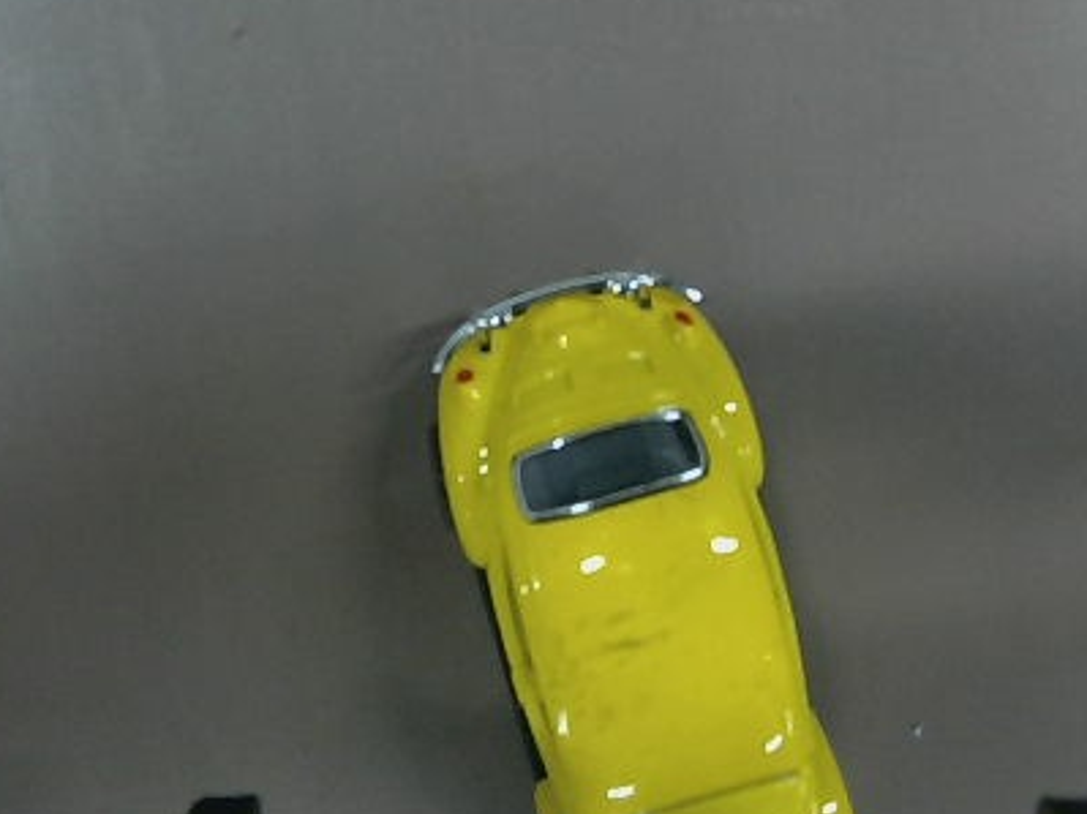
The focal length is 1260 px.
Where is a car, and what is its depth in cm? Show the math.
Pixel: (595, 420)
Edges: (503, 656), (784, 577)
Size in the image = √((784 - 503)² + (656 - 577)²) = 292 px
Actual size ≈ 4.1 cm
Depth = focal length × actual size / size in the image = 1260 × 4.1 / 292 = 17.7 cm
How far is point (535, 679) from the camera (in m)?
0.179
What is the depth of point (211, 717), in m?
0.207
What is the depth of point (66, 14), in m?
0.188
